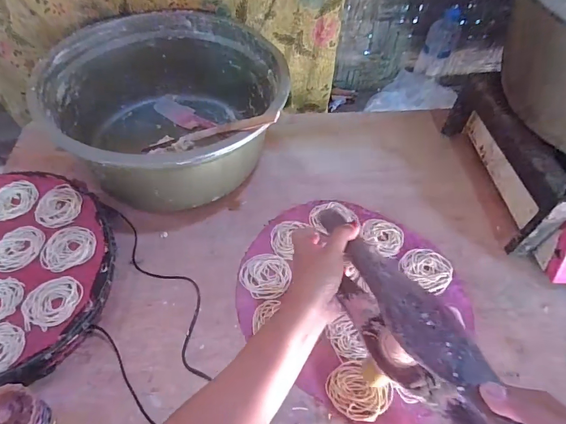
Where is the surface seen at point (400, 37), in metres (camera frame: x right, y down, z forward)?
(0.282, -0.430, 0.980)

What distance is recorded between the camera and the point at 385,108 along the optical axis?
0.94 m

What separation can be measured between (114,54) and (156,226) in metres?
0.38

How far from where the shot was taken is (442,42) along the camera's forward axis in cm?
93.7

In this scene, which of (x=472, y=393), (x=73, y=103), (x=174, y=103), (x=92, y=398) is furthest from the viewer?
(x=174, y=103)

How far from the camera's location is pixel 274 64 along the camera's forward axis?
2.211ft

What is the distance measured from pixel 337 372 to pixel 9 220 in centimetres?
55.0

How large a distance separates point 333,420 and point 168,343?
238 millimetres

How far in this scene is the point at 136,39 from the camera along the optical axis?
0.76 meters

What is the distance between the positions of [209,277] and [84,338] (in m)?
0.20

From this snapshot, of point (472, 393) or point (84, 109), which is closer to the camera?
point (472, 393)

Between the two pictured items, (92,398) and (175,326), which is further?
(175,326)

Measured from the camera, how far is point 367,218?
0.68 meters

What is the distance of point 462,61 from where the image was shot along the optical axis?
1045 millimetres

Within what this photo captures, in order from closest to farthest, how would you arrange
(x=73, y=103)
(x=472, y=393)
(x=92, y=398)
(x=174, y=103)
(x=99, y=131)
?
1. (x=472, y=393)
2. (x=92, y=398)
3. (x=73, y=103)
4. (x=99, y=131)
5. (x=174, y=103)

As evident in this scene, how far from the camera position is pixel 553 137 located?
1.972 feet

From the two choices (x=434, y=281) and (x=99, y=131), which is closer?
(x=434, y=281)

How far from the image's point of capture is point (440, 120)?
88.3cm

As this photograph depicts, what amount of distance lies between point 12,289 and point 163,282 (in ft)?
0.69

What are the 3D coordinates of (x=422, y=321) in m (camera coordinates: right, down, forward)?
(0.127, 0.103, 0.364)

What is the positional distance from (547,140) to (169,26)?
693 millimetres

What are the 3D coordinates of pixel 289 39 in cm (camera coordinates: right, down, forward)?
(0.8, -36.4, 81.2)

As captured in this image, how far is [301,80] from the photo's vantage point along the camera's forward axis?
34.33 inches
